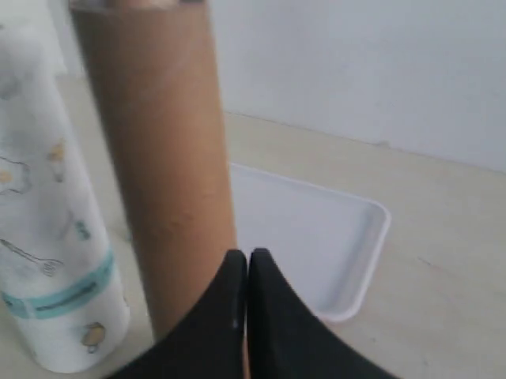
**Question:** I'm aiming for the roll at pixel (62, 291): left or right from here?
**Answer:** left

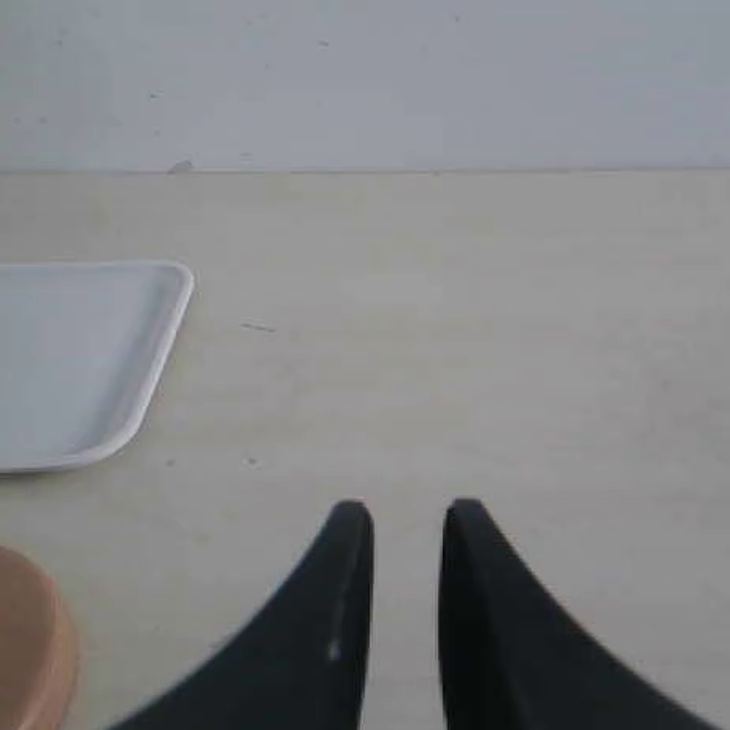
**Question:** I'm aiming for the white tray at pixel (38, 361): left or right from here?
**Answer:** left

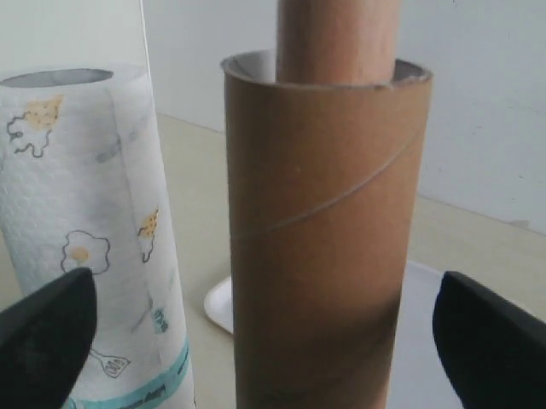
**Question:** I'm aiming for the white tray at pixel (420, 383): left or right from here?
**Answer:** right

